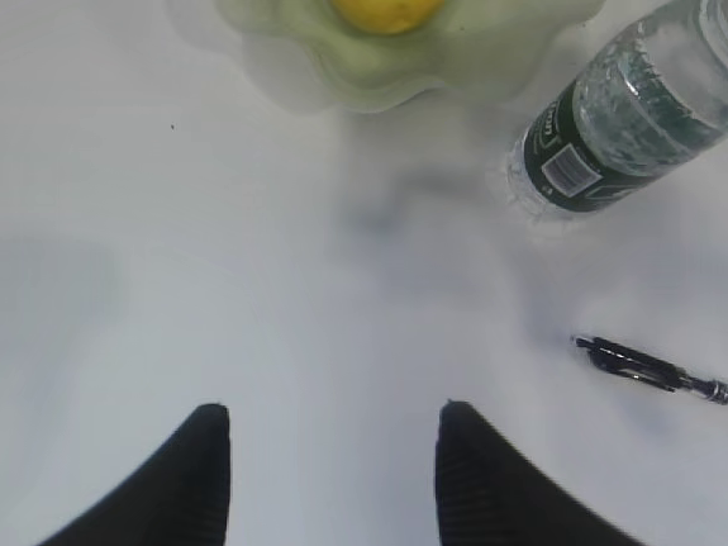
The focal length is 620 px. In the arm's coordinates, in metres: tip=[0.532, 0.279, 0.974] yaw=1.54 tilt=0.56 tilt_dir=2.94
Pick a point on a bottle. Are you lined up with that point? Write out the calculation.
Bottle: at (645, 108)
Where the gripper would land: (286, 415)
Gap right in the picture ≈ 0.129 m
Gap up in the picture ≈ 0.119 m
Picture right, in the arm's axes = (cos(yaw), sin(yaw)) = (cos(1.54), sin(1.54)) = (0.031, 1.000)
Picture up, in the arm's axes = (-sin(yaw), cos(yaw)) = (-1.000, 0.031)
Move = gap right * picture right + gap up * picture up = 0.129 * (0.031, 1.000) + 0.119 * (-1.000, 0.031) = (-0.115, 0.133) m
New position = tip + move = (0.532, 0.279) + (-0.115, 0.133) = (0.417, 0.412) m
Length of the move = sqrt((-0.115)^2 + 0.133^2) = 0.176 m
Lined up (within 0.02 m)? 0.176 >= 0.02, so no
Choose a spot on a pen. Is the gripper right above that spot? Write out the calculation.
Pen: at (617, 360)
Where the gripper would land: (286, 415)
Gap right in the picture ≈ 0.176 m
Gap up in the picture ≈ 0.030 m
Picture right, in the arm's axes = (cos(yaw), sin(yaw)) = (cos(1.54), sin(1.54)) = (0.031, 1.000)
Picture up, in the arm's axes = (-sin(yaw), cos(yaw)) = (-1.000, 0.031)
Move = gap right * picture right + gap up * picture up = 0.176 * (0.031, 1.000) + 0.030 * (-1.000, 0.031) = (-0.025, 0.177) m
New position = tip + move = (0.532, 0.279) + (-0.025, 0.177) = (0.507, 0.456) m
Length of the move = sqrt((-0.025)^2 + 0.177^2) = 0.179 m
Lined up (within 0.02 m)? 0.179 >= 0.02, so no
